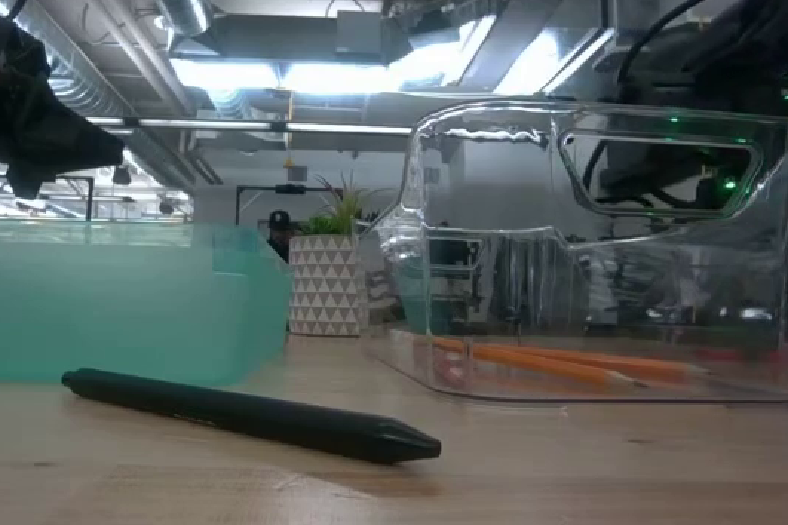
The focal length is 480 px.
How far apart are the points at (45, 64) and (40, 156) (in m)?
0.092
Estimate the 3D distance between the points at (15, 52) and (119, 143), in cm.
9.4
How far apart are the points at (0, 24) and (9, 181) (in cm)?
15.5
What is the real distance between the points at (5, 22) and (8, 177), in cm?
15.5
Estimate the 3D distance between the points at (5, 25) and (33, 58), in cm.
9.6
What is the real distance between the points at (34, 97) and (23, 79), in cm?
1.8
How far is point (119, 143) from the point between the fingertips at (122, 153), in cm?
1.3
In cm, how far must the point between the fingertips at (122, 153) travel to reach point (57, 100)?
6.3
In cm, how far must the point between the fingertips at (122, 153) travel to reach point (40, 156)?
6.6
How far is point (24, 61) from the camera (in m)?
0.409
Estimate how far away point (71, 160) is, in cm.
41.8
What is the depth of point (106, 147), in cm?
40.8
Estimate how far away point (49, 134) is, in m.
0.382
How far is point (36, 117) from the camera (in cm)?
38.2
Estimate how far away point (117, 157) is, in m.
0.430
